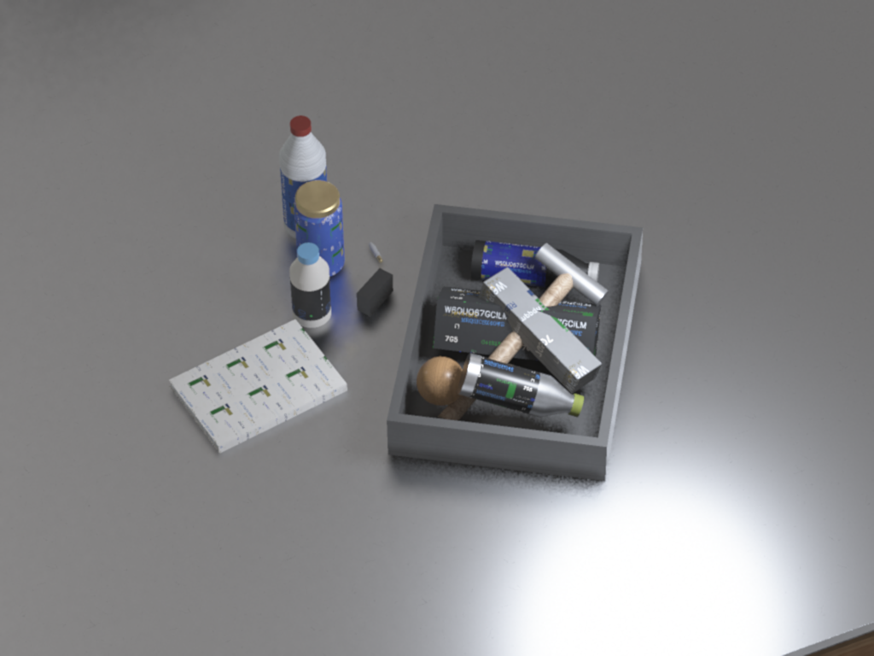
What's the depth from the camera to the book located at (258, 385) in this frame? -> Approximately 457 cm.
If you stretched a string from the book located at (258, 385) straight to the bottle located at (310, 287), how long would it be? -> Approximately 16 cm.
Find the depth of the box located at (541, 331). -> Approximately 452 cm.
